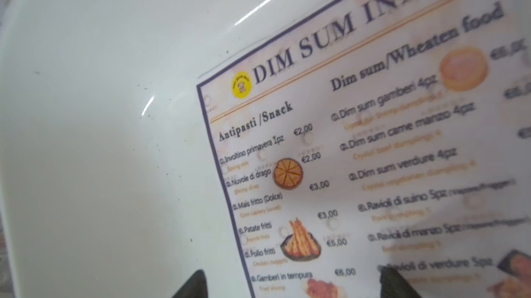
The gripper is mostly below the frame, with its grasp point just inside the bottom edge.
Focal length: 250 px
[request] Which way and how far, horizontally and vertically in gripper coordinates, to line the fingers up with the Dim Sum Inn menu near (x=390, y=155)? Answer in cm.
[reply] 3.6 centimetres right / 4.1 centimetres up
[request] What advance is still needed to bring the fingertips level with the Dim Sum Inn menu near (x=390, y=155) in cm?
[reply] 2.2 centimetres
